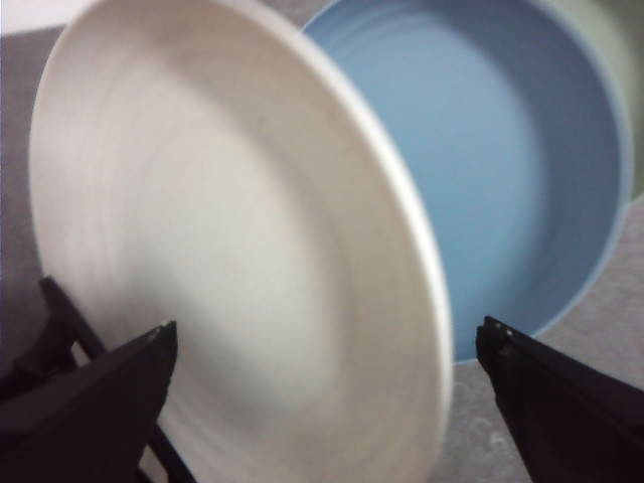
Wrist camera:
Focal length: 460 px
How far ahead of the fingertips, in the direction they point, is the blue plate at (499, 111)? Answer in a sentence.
Projected onto the approach axis, the distance from the fingertips to the blue plate at (499, 111) comes to 4.6 in.
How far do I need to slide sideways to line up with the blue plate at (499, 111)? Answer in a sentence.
The lateral offset of the blue plate at (499, 111) from the gripper fingertips is 3.3 in to the right.
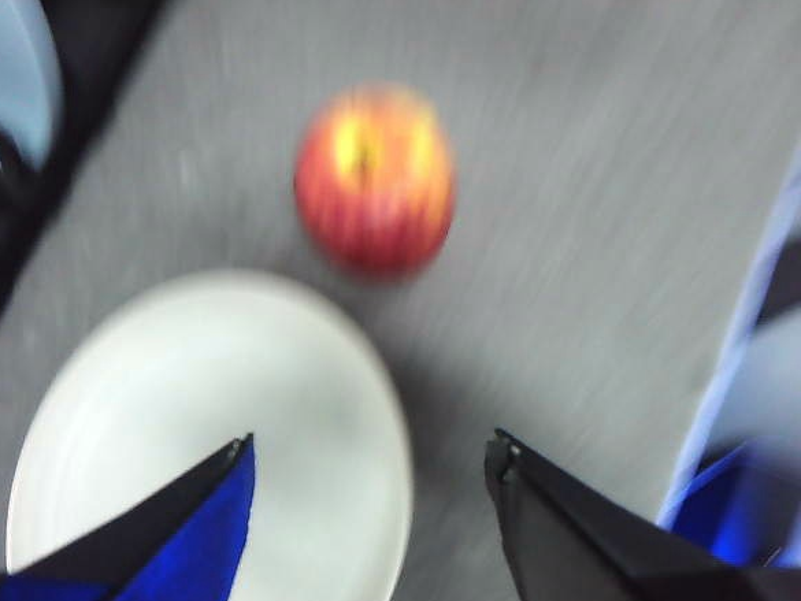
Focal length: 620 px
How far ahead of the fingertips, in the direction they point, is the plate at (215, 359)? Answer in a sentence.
Projected onto the approach axis, the distance from the fingertips to the plate at (215, 359) comes to 7.0 in.
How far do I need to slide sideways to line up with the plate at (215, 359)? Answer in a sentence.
The lateral offset of the plate at (215, 359) from the gripper fingertips is 3.2 in to the left.
